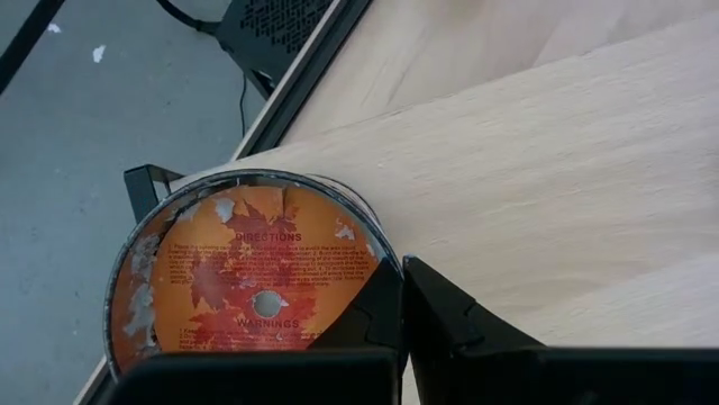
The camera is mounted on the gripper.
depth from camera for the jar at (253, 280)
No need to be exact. 114 mm
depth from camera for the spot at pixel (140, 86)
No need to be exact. 1214 mm
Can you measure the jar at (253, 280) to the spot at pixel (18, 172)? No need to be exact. 1587 mm
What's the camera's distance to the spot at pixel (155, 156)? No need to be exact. 1205 mm
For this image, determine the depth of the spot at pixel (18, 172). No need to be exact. 1220 mm
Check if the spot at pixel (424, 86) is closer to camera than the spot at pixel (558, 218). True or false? False
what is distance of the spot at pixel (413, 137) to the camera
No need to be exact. 185 mm
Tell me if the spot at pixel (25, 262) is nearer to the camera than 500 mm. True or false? False
